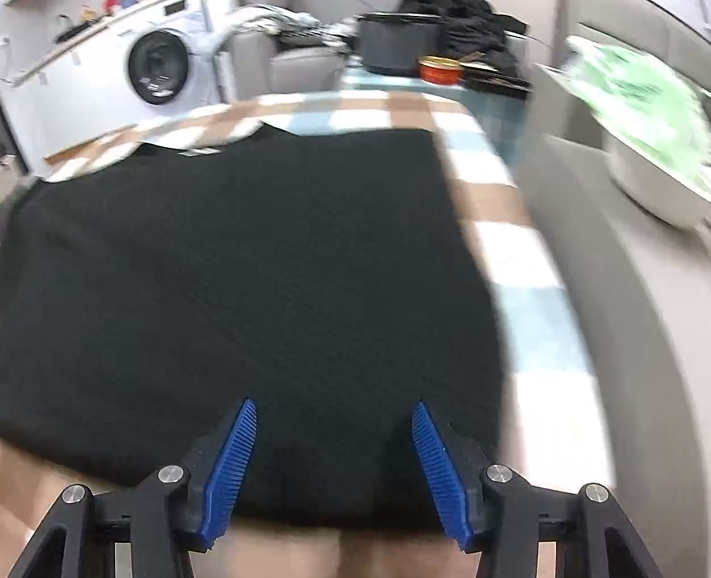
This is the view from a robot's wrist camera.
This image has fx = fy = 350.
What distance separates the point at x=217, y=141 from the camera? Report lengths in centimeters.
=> ~39.8 centimeters.
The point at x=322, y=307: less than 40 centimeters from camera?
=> Yes.
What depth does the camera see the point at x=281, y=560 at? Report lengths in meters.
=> ~0.104 meters.
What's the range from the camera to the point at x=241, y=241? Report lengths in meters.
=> ~0.214 meters.
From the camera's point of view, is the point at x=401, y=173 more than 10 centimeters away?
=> Yes.
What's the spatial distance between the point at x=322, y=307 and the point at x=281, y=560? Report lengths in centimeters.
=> ~12.0 centimeters.
